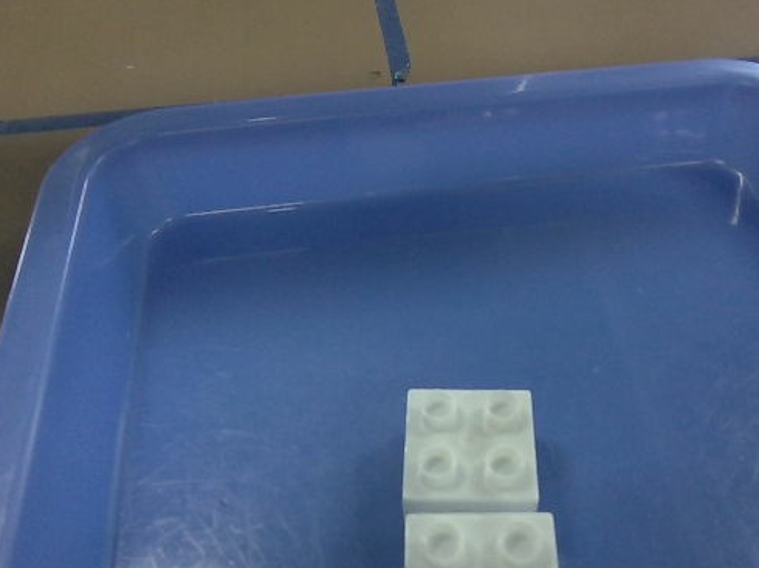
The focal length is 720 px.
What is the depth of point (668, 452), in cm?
19.6
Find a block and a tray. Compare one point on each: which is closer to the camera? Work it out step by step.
Block: at (467, 438), depth ≈ 17.6 cm
Tray: at (674, 249), depth ≈ 24.4 cm
Depths: 17.6 < 24.4
Closer to the camera: block
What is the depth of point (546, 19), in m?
0.347
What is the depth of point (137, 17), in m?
0.354
